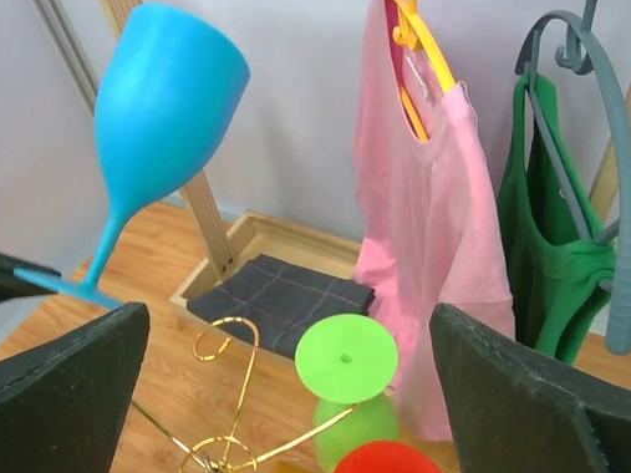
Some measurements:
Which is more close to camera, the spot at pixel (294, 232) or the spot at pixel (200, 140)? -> spot at pixel (200, 140)
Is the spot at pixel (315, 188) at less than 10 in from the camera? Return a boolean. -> false
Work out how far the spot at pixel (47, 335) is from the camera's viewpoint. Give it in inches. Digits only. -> 33.1
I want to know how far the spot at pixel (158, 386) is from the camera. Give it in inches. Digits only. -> 29.2
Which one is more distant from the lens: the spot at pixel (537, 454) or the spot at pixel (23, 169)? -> spot at pixel (23, 169)
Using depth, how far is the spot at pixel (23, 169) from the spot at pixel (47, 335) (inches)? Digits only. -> 12.0
